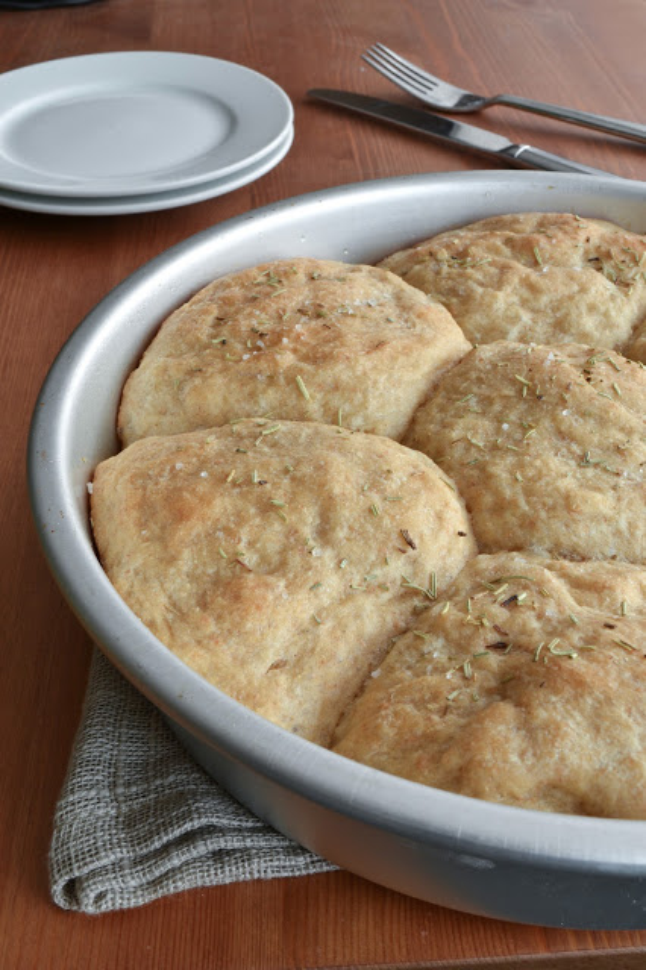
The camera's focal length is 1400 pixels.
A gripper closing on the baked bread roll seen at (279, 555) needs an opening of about 4.0 in.
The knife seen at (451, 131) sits 23.9 in from the camera.
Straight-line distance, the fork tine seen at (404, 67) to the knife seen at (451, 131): 2.8 in.
